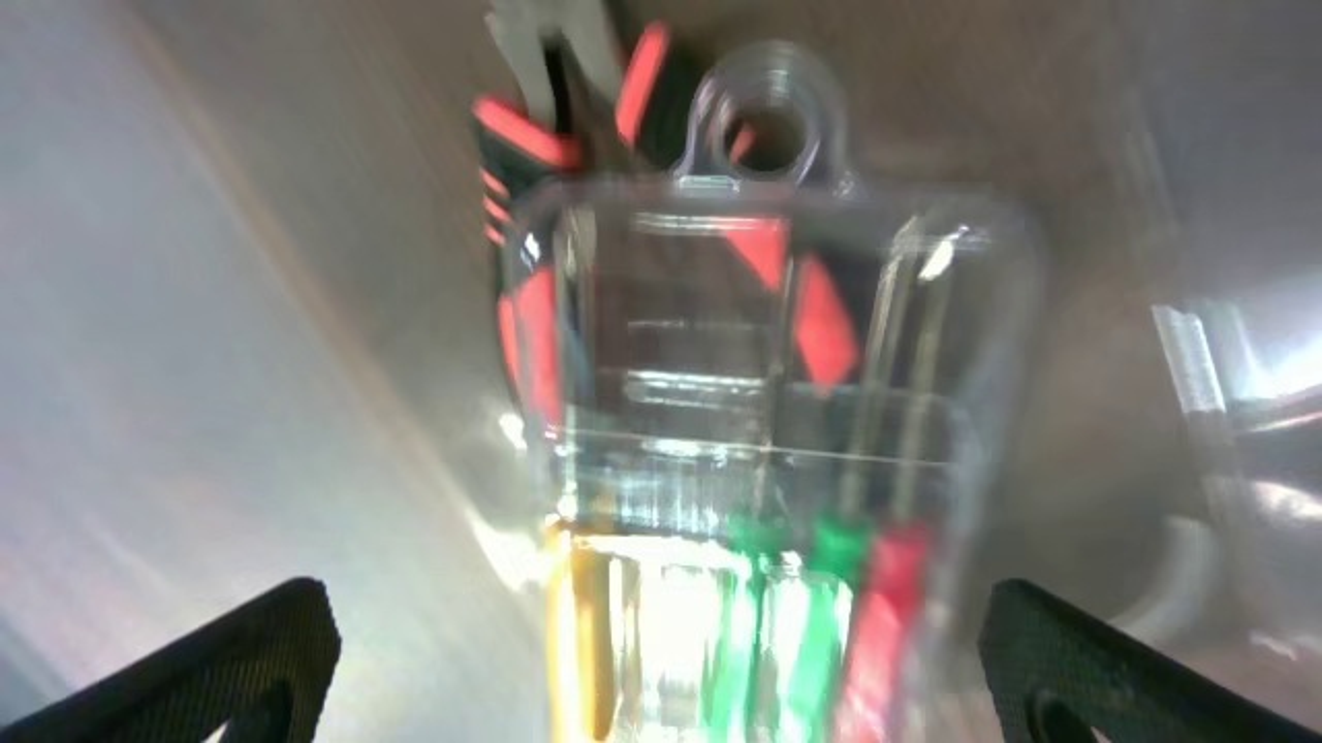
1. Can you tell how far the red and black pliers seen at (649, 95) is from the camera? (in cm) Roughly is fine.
11 cm
